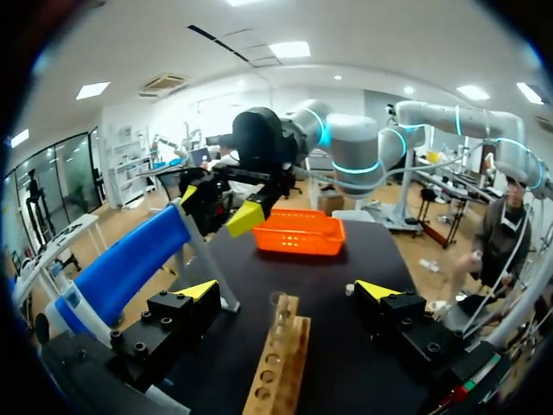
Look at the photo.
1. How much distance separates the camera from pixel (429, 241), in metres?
1.812 metres
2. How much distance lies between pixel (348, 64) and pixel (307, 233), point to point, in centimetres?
379.7 centimetres
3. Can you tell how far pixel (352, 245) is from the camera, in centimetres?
61.1 centimetres
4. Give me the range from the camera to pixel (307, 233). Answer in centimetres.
52.7 centimetres
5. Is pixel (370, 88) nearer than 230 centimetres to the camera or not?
no
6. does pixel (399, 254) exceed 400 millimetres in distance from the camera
yes
